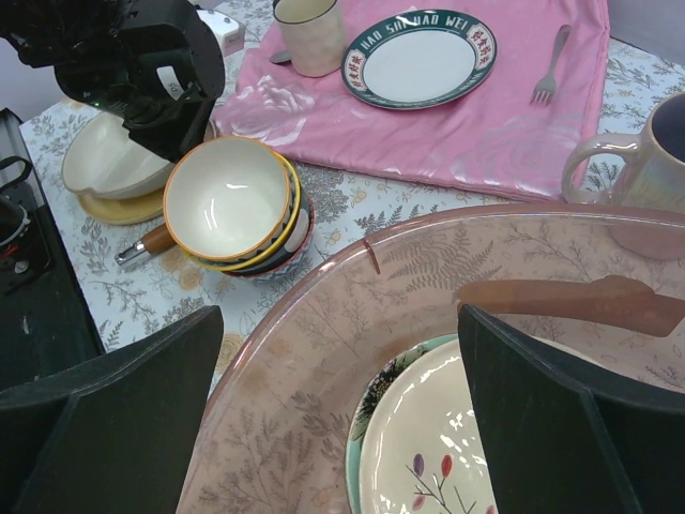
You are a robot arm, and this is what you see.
Query: Which lateral direction should the end effector move to get clear of the cream divided plate at x=422, y=463?
Result: left
Query: Quick check: is the end effector to the right of the mint-green plate at x=408, y=358? Return a boolean.
Result: False
Query: Tell me whether the cream divided plate at x=422, y=463 needs to go down or up in the image to reach the mint-green plate at x=408, y=358.
Result: up
